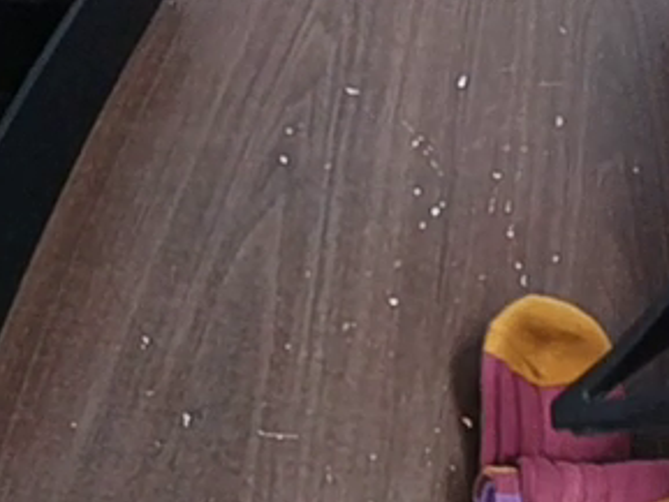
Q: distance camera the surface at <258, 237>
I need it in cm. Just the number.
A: 41.1
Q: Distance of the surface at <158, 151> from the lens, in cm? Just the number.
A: 44.5
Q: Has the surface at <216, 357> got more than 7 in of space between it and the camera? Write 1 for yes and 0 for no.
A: 1
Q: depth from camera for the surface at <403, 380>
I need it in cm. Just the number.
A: 36.5
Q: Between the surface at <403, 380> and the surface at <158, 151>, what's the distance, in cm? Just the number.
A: 19.8
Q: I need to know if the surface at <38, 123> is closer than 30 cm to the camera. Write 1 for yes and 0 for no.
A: 0
